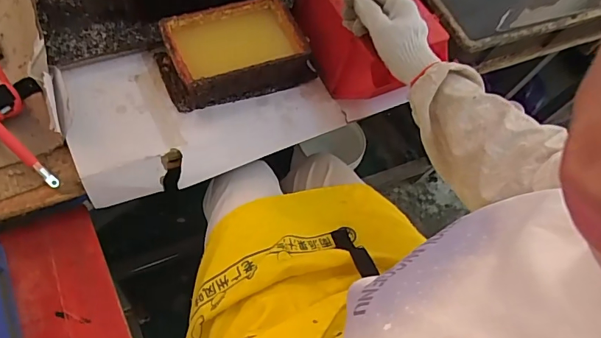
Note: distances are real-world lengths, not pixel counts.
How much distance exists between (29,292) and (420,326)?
0.541 meters

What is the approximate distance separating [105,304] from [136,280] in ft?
2.039

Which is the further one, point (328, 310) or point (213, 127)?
point (213, 127)

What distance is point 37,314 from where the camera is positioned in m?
0.528

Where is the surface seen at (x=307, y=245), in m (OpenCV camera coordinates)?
(0.007, 0.107, 0.604)

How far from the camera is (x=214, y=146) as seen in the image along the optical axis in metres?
0.624

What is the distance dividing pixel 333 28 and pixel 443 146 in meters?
0.231

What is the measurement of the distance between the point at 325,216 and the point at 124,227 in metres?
0.831

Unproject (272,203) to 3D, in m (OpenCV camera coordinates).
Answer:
(-0.042, 0.051, 0.628)

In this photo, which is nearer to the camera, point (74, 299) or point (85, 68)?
point (74, 299)

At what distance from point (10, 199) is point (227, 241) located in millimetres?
308

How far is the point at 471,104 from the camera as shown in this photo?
52.1cm

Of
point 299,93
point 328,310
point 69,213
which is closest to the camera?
point 328,310

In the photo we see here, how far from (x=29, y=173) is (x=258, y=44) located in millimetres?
403

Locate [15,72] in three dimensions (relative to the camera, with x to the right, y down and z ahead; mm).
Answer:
(-454, -155, 641)

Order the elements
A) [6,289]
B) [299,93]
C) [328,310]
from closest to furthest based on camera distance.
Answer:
[328,310] → [6,289] → [299,93]

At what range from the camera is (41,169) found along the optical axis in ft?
1.825

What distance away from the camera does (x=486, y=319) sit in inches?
8.16

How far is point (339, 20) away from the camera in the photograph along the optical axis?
63.2 centimetres

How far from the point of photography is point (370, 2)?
576 mm

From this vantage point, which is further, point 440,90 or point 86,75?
point 86,75

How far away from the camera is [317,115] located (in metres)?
0.679

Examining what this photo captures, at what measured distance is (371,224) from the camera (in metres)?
0.647
